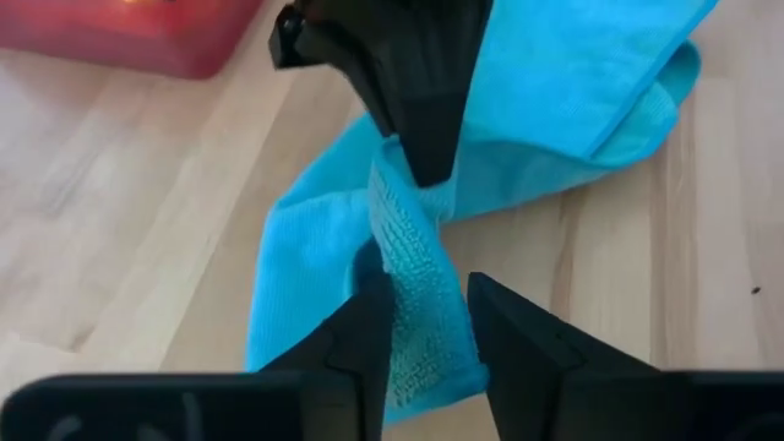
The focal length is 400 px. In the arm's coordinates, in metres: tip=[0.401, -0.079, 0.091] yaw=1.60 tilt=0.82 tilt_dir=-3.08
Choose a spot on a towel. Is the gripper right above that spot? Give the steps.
Towel: pixel (422, 325)
Where the gripper would land: (431, 293)
Error right in the image: about -0.003 m
Error up in the image: about -0.008 m
Image right, in the arm's axes = (cos(yaw), sin(yaw)) = (cos(1.60), sin(1.60)) = (-0.029, 1.000)
Image up, in the arm's axes = (-sin(yaw), cos(yaw)) = (-1.000, -0.029)
Move = error right * image right + error up * image up = -0.003 * (-0.029, 1.000) + (-0.008) * (-1.000, -0.029) = (0.008, -0.003) m
Target = tip + move = (0.401, -0.079) + (0.008, -0.003) = (0.409, -0.082) m
Length of the move = sqrt(0.008^2 + (-0.003)^2) = 0.009 m
Lined up (within 0.02 m)? 0.009 < 0.02, so yes
